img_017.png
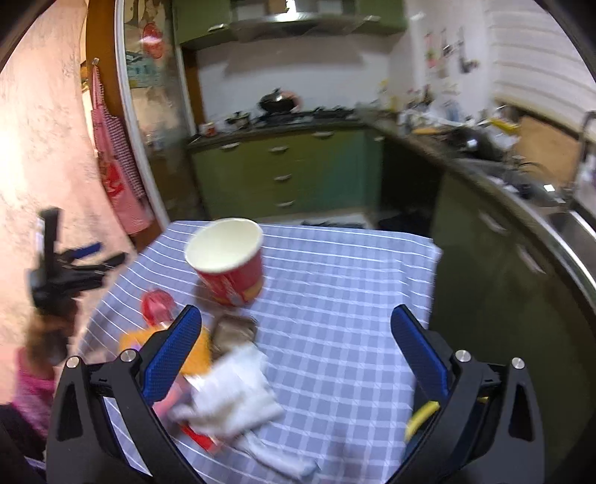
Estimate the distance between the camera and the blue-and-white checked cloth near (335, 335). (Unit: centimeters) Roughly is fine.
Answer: 32 cm.
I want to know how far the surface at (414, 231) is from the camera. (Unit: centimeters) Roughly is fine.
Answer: 104 cm.
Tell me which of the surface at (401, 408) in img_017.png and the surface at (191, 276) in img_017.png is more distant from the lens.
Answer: The surface at (191, 276) in img_017.png.
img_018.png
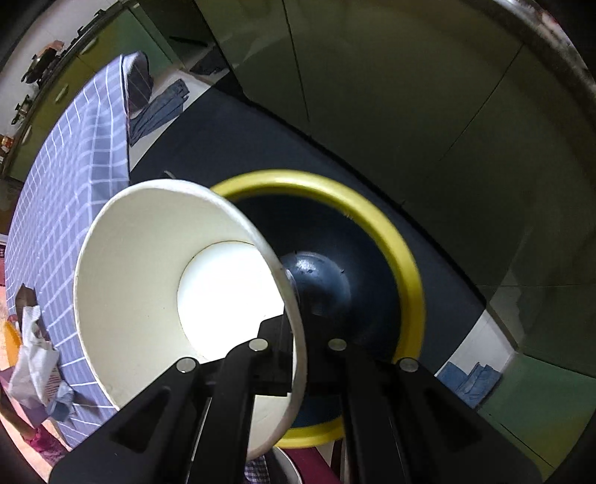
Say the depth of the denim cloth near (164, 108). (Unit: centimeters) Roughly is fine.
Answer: 110 cm.
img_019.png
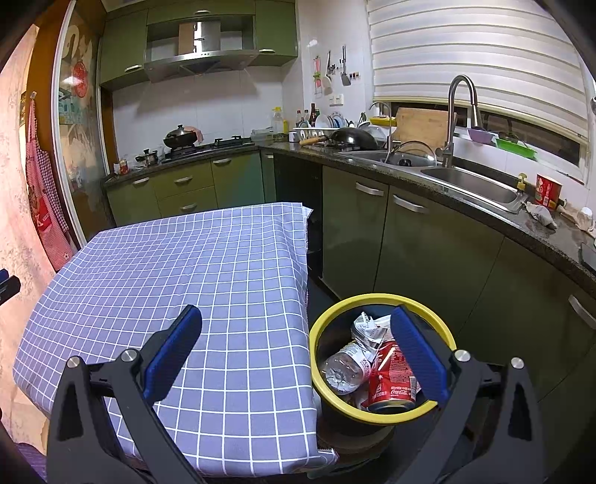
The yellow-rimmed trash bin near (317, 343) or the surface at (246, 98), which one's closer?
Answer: The yellow-rimmed trash bin near (317, 343).
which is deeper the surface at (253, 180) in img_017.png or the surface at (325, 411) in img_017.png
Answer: The surface at (253, 180) in img_017.png.
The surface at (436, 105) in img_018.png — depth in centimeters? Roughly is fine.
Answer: 28 cm.
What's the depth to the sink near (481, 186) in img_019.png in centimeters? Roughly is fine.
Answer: 61 cm.
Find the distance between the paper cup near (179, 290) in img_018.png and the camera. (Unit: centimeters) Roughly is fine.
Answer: 16 cm.
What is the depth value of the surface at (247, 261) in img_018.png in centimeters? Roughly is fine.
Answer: 16 cm.
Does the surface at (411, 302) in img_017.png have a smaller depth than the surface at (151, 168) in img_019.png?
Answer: Yes.
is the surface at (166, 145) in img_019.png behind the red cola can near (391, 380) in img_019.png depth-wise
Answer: Yes.
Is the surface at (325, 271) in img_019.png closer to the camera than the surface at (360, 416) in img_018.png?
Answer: No.
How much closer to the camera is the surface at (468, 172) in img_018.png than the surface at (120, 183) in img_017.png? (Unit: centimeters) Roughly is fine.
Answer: 59 cm.
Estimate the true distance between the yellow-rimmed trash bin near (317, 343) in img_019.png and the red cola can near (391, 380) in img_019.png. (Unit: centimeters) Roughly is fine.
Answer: 12 cm.
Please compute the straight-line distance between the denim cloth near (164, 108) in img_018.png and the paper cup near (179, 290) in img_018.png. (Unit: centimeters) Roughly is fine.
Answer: 149 cm.
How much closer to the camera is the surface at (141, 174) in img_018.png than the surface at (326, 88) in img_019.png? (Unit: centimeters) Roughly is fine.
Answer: 53 cm.
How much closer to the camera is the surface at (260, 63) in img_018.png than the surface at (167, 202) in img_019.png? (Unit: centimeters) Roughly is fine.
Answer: 99 cm.
